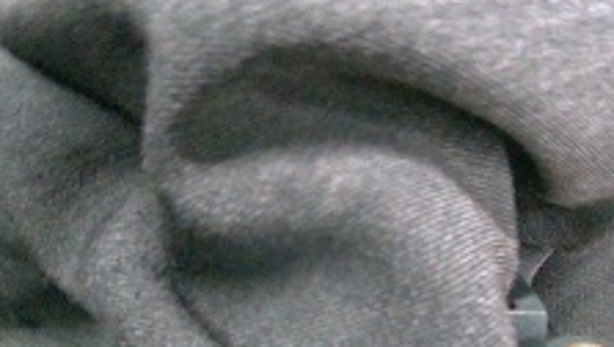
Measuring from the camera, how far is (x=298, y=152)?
0.225 ft

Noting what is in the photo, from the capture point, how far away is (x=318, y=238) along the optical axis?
66mm

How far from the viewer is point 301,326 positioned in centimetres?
6.6

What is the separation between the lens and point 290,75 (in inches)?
2.59

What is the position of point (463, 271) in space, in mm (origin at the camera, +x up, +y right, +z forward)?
(-11, 17, 64)

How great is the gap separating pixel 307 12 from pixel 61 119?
0.035m

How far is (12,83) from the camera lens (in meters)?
0.077

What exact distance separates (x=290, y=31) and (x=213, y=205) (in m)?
0.020

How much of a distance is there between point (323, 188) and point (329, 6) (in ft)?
0.062

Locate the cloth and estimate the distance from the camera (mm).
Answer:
(326,238), 66 mm

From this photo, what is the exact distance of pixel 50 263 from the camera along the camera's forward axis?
76mm

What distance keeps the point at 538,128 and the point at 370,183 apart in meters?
0.021

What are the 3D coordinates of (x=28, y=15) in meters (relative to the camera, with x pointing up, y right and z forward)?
(0.019, -0.033, 0.074)

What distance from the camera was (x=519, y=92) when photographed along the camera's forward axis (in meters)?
0.067

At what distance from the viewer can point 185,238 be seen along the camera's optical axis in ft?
0.226
